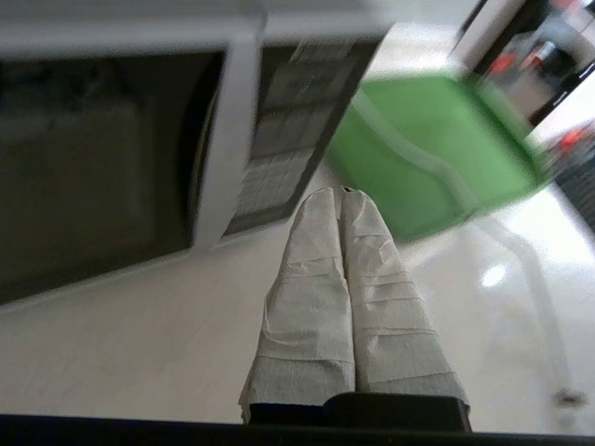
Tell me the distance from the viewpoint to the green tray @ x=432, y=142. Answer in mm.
636 mm
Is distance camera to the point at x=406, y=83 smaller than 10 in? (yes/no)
no
